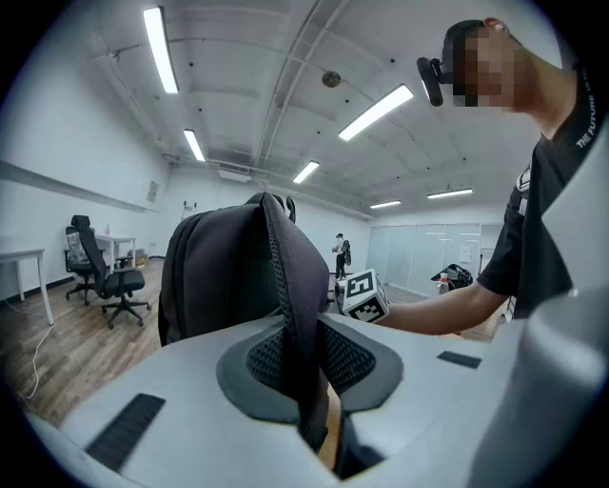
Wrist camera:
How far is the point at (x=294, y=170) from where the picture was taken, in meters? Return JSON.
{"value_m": 4.553}
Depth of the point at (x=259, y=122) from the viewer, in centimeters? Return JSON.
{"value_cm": 234.8}
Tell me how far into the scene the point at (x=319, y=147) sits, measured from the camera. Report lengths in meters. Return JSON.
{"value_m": 3.388}
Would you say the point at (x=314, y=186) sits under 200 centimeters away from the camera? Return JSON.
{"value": false}
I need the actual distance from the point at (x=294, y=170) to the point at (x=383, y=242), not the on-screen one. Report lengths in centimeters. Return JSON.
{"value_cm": 451.8}
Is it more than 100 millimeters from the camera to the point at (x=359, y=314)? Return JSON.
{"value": true}
